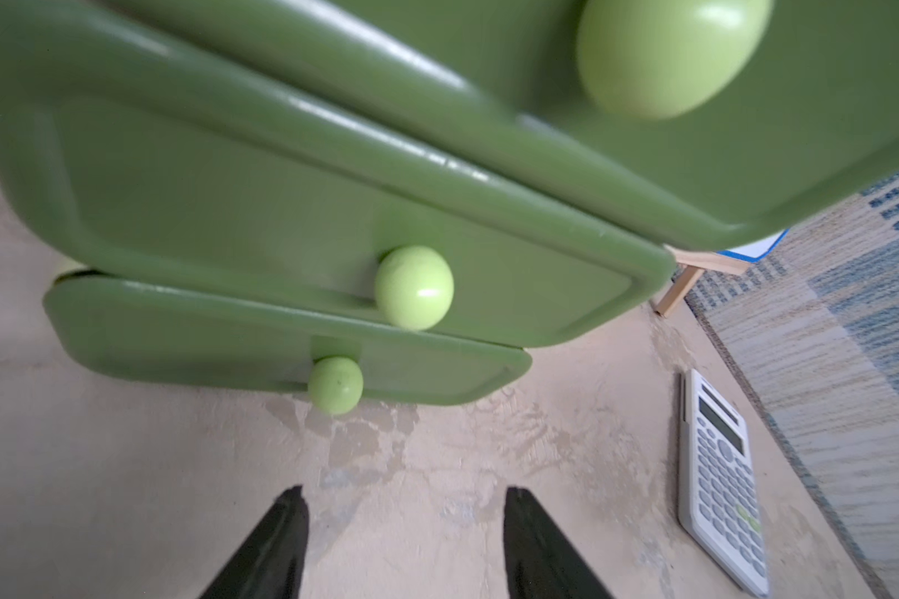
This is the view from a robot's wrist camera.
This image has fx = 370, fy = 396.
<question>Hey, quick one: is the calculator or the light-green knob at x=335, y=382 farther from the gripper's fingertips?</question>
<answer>calculator</answer>
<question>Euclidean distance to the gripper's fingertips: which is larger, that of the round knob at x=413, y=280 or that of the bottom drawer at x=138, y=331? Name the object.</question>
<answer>bottom drawer</answer>
